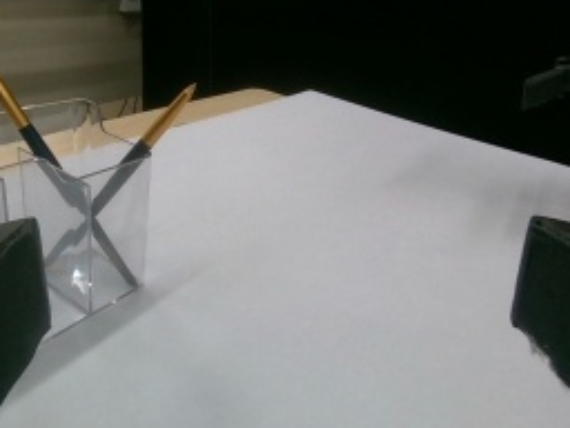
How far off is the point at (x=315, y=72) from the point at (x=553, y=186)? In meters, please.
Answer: ~1.07 meters
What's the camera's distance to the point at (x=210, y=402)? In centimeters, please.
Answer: ~22 centimeters
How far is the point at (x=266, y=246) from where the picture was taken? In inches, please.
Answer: ~14 inches
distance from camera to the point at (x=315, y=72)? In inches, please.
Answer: ~60 inches
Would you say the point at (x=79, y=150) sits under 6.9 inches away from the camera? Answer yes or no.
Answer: no
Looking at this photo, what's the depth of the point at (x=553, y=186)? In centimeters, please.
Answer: ~55 centimeters
